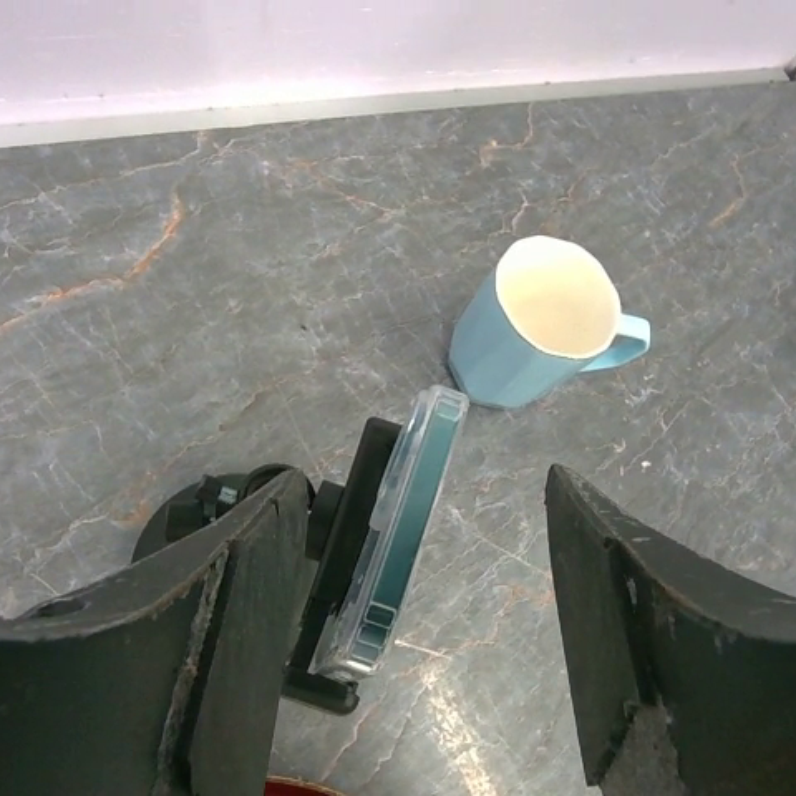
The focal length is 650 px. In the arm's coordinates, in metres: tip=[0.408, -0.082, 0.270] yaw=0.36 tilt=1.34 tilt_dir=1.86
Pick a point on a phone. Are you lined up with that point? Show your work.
Phone: pixel (393, 556)
Spot straight below the gripper: (414, 495)
Gap right in the image ≈ -0.005 m
Gap up in the image ≈ -0.015 m
Image right, in the arm's axes = (cos(yaw), sin(yaw)) = (cos(0.36), sin(0.36)) = (0.936, 0.352)
Image up, in the arm's axes = (-sin(yaw), cos(yaw)) = (-0.352, 0.936)
Move = gap right * image right + gap up * image up = -0.005 * (0.936, 0.352) + (-0.015) * (-0.352, 0.936) = (0.001, -0.016) m
Goal = tip + move = (0.408, -0.082) + (0.001, -0.016) = (0.409, -0.098) m
Distance to move = sqrt(0.001^2 + (-0.016)^2) = 0.016 m
Lined up (within 0.02 m)? 0.016 < 0.02, so yes
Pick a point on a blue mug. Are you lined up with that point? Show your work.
Blue mug: pixel (544, 324)
Spot straight below the gripper: (414, 495)
Gap right in the image ≈ 0.113 m
Gap up in the image ≈ 0.154 m
Image right, in the arm's axes = (cos(yaw), sin(yaw)) = (cos(0.36), sin(0.36)) = (0.936, 0.352)
Image up, in the arm's axes = (-sin(yaw), cos(yaw)) = (-0.352, 0.936)
Move = gap right * image right + gap up * image up = 0.113 * (0.936, 0.352) + 0.154 * (-0.352, 0.936) = (0.052, 0.184) m
Goal = tip + move = (0.408, -0.082) + (0.052, 0.184) = (0.460, 0.102) m
Distance to move = sqrt(0.052^2 + 0.184^2) = 0.191 m
Lined up (within 0.02 m)? 0.191 >= 0.02, so no
